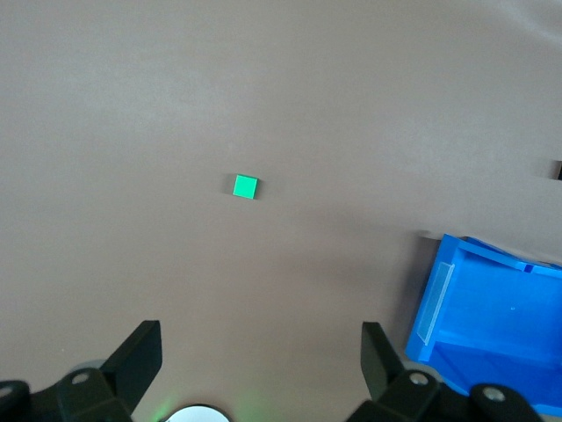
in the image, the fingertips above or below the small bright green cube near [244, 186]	below
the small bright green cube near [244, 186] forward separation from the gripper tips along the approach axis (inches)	16.7
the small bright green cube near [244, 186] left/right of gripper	left
